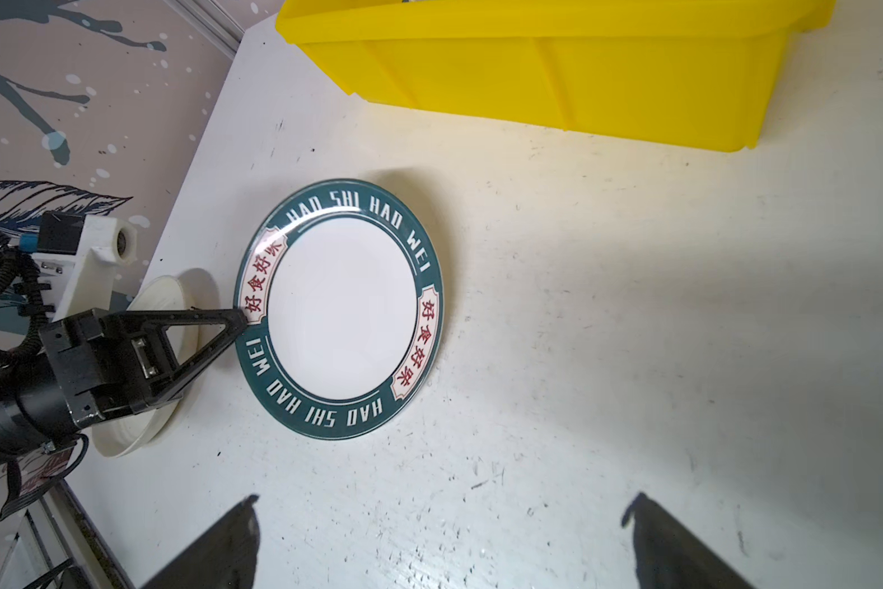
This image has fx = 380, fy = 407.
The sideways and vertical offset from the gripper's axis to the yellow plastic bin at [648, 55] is 8.9 centimeters right and 10.4 centimeters up.
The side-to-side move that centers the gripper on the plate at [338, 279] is 8.6 centimeters left.
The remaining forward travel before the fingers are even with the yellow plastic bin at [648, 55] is 12.7 centimeters.
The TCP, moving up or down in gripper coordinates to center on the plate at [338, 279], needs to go 3.7 centimeters down.
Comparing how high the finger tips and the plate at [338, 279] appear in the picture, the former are lower.
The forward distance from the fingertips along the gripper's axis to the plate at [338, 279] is 22.7 centimeters.
